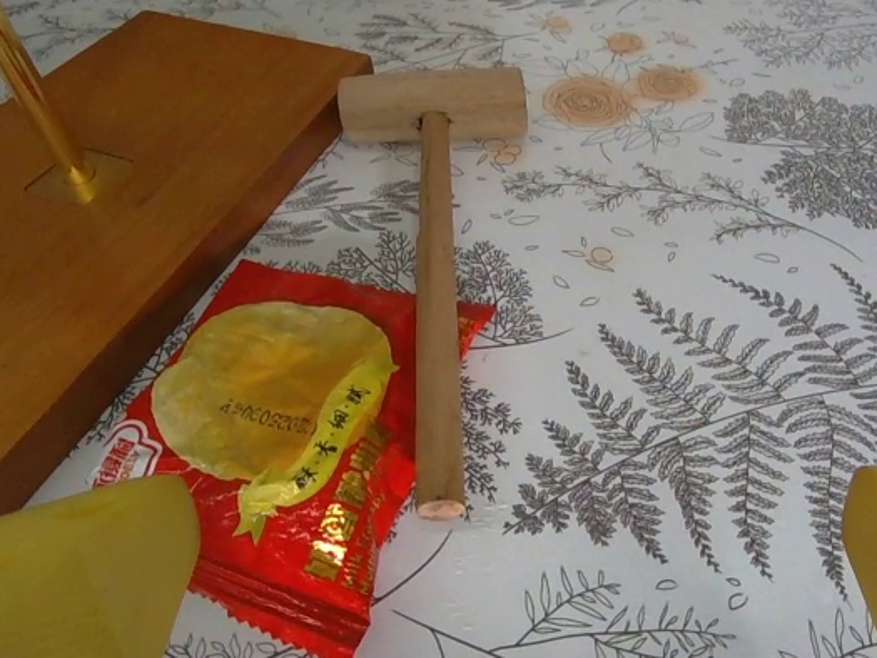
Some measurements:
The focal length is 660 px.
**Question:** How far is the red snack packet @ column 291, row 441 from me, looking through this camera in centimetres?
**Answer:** 15.7 cm

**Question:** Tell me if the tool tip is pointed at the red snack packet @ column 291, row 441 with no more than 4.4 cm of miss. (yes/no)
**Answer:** No

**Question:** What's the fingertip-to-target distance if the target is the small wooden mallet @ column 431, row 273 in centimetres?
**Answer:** 11.0 cm

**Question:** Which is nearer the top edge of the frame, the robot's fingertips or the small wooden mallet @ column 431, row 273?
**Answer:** The small wooden mallet @ column 431, row 273

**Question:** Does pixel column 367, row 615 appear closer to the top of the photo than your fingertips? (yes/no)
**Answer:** No

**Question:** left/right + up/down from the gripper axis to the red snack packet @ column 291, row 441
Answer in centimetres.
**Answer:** Left by 5.4 cm / down by 3.5 cm

